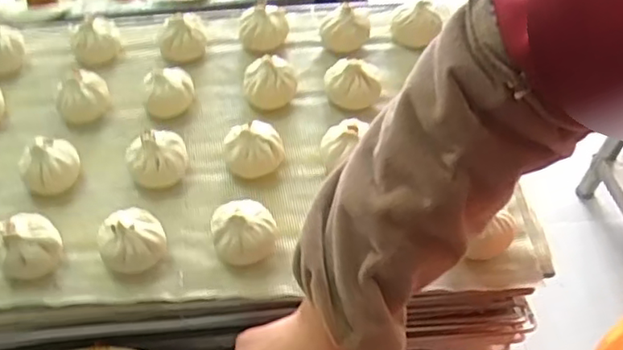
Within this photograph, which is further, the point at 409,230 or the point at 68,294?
the point at 68,294

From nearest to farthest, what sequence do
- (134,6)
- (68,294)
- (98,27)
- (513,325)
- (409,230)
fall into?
(409,230) < (68,294) < (513,325) < (98,27) < (134,6)

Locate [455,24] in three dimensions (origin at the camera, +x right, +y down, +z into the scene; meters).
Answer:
(0.082, -0.086, 0.371)

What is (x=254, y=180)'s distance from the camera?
56.3 cm

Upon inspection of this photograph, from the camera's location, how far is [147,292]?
0.483 meters

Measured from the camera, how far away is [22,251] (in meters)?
0.463

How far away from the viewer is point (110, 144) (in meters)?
0.598

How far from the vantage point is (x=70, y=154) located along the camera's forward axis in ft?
1.780

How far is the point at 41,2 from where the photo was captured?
2.472 feet

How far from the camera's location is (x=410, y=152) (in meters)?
0.377

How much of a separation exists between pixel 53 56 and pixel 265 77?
0.803 feet

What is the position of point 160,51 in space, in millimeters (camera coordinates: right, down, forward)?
(-168, -135, 660)

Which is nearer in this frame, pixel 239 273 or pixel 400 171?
pixel 400 171

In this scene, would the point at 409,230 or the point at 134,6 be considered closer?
the point at 409,230

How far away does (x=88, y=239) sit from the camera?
0.510 metres

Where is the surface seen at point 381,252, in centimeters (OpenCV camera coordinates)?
(4.3, 4.9, 38.0)

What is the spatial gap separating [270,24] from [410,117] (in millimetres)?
339

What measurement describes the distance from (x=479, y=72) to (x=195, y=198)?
28.7 centimetres

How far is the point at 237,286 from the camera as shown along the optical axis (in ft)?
1.612

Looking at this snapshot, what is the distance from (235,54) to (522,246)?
0.366 metres

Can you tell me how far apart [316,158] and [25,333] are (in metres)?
0.309

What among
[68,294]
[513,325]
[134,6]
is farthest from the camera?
[134,6]

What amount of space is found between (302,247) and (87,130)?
0.996 ft
